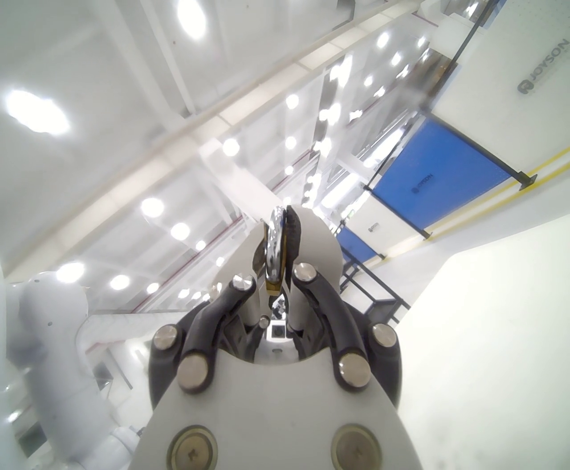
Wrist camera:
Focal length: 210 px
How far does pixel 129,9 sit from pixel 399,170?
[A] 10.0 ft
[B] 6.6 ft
A
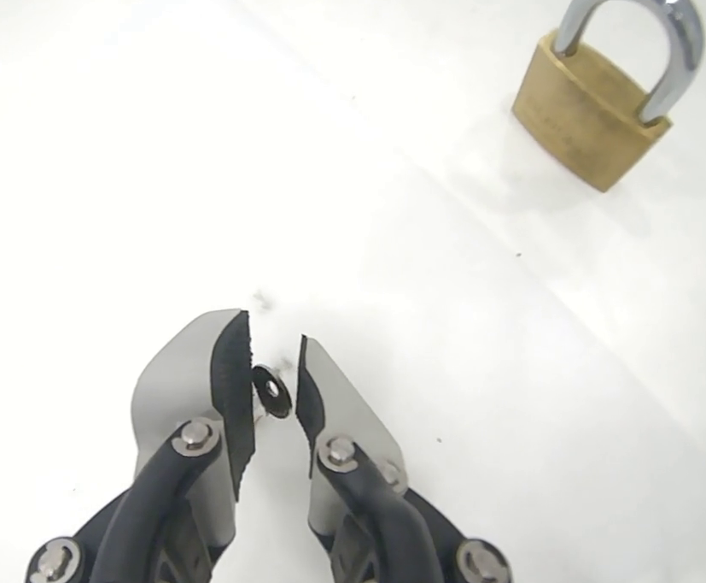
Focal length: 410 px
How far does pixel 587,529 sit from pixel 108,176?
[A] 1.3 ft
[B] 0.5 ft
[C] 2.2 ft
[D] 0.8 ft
D
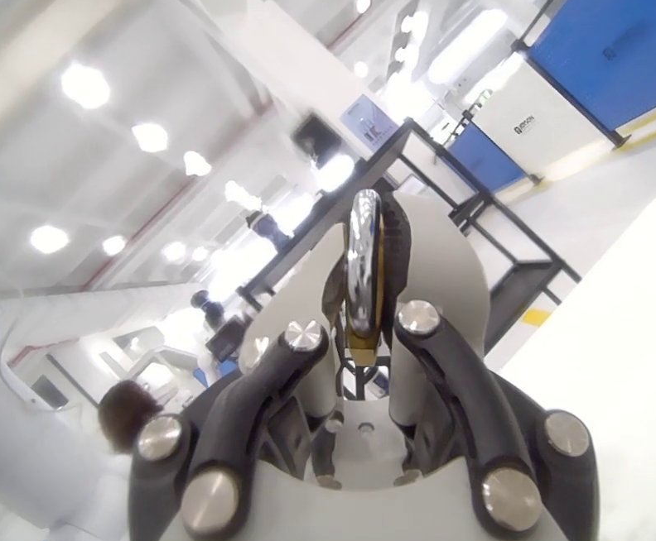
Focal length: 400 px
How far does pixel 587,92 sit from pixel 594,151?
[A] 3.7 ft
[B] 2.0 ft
B
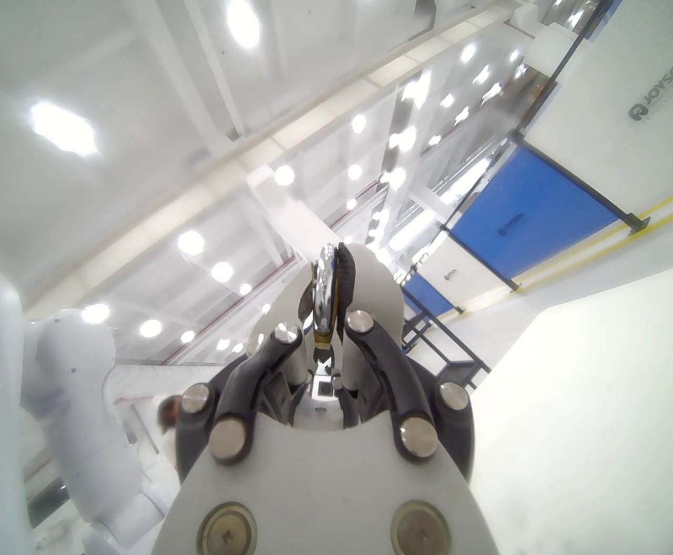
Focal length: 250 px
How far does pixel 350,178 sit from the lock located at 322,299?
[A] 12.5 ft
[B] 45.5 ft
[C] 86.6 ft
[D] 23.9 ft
A
